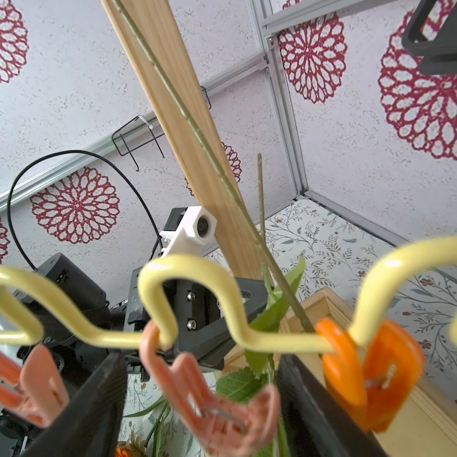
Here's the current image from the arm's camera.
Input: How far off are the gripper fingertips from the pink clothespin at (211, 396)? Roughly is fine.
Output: ~1 cm.
